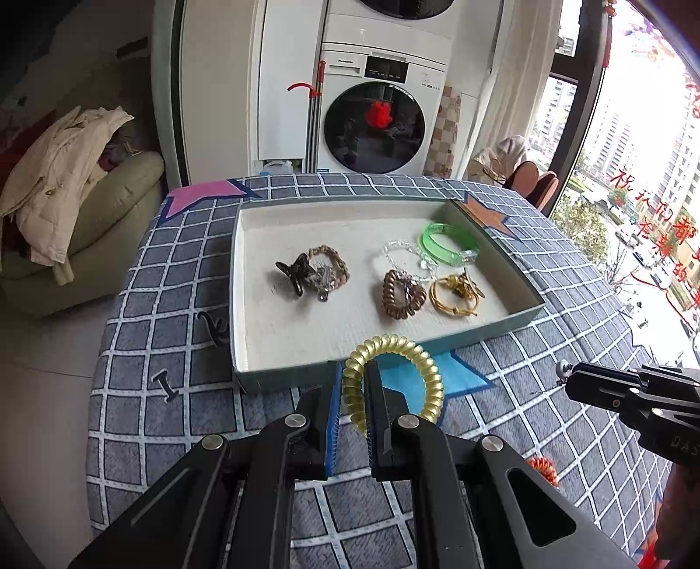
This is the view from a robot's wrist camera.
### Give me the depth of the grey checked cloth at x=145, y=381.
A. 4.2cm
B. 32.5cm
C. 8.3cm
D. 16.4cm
D.

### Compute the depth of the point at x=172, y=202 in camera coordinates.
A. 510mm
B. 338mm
B.

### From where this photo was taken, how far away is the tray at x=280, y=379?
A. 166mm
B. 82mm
A.

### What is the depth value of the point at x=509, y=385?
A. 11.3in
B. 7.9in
B.

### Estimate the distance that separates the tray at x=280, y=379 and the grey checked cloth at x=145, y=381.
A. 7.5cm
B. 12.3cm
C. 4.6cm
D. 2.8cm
B.

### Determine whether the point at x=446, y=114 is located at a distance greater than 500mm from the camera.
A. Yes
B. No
A.

